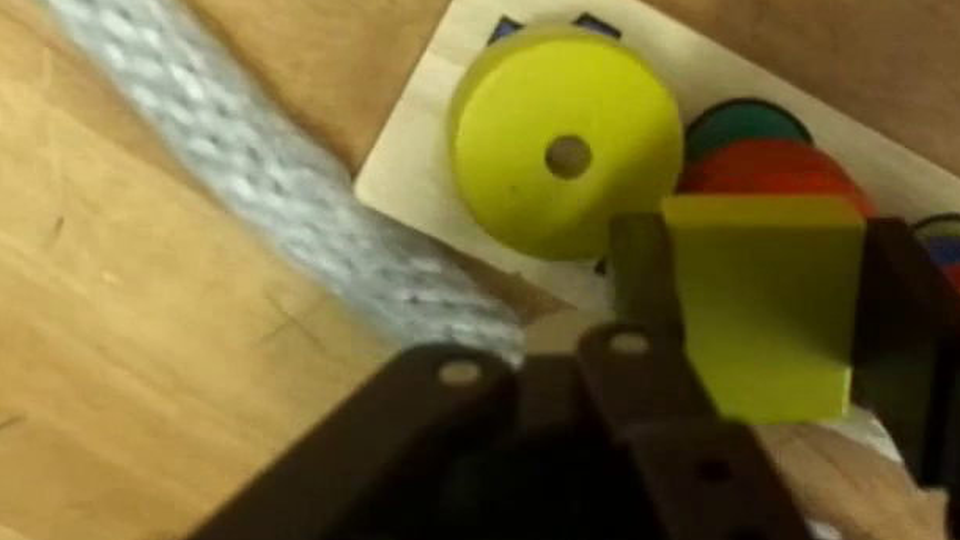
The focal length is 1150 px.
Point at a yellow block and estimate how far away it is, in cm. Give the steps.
Pixel: (767, 312)
Opposite edges: (764, 194), (764, 422)
Size in pixels = 422 - 194 = 228 px
Actual size ≈ 3.4 cm
Depth = focal length * actual size / size in pixels = 1150 * 3.4 / 228 = 17.1 cm
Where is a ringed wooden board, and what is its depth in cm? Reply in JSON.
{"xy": [409, 161], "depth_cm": 19.7}
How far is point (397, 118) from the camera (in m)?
0.20
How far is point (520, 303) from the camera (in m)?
0.21
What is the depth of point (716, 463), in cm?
9.8
